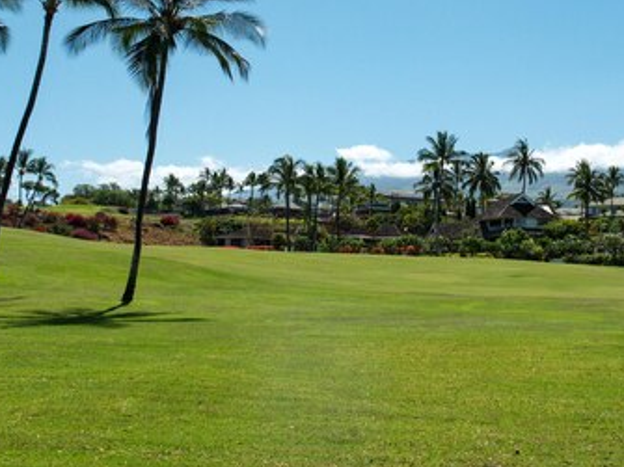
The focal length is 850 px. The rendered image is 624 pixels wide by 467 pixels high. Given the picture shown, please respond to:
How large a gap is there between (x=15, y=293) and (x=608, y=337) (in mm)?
20767

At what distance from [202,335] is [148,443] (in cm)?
1046

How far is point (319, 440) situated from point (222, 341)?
9.23 meters

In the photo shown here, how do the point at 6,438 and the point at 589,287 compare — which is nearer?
the point at 6,438

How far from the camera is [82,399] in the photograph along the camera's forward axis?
12.8 meters

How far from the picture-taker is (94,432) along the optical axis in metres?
10.9

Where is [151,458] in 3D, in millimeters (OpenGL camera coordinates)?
(-1758, -2488, -9823)

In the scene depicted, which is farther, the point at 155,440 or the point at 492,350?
the point at 492,350

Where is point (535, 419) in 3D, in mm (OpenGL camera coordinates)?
(3119, -2593, -11846)

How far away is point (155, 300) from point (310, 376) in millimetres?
17854

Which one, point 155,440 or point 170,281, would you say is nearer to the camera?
point 155,440

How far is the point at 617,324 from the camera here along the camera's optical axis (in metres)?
24.3

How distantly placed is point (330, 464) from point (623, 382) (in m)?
7.14

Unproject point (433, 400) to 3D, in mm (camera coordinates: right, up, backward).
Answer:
(1850, -2540, -13024)

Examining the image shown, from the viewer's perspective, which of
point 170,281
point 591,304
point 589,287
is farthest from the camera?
point 589,287

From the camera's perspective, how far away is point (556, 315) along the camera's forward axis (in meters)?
27.4

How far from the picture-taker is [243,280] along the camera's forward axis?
42.1 metres

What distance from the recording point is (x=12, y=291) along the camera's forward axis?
32.1m

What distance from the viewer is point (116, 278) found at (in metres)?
39.7

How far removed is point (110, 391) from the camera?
13.4 m

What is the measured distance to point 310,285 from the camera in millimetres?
40873

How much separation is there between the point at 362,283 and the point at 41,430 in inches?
1356

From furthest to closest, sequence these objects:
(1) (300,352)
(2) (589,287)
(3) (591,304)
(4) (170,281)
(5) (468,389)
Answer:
1. (2) (589,287)
2. (4) (170,281)
3. (3) (591,304)
4. (1) (300,352)
5. (5) (468,389)
